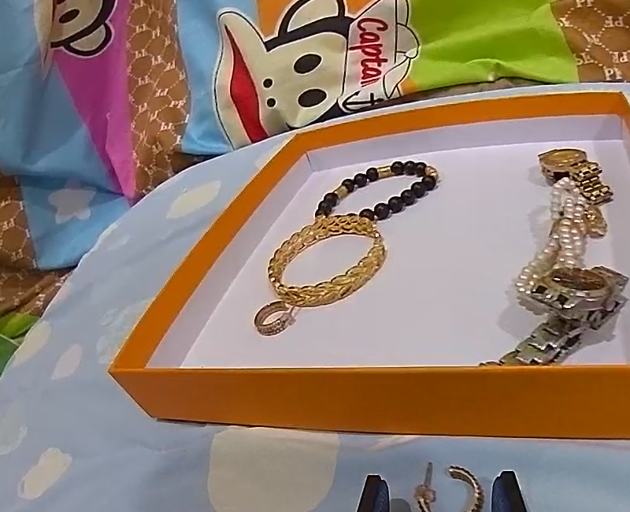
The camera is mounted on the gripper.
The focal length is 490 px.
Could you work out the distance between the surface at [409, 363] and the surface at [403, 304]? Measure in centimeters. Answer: I'd say 3.2 cm.
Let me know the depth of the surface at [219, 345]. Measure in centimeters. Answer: It's about 22.1 cm away.
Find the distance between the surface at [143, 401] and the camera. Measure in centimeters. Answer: Roughly 19.1 cm from the viewpoint.
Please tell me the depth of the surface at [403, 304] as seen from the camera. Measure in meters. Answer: The depth is 0.193 m.
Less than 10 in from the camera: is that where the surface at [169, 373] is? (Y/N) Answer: Y
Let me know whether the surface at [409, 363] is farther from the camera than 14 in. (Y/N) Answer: N
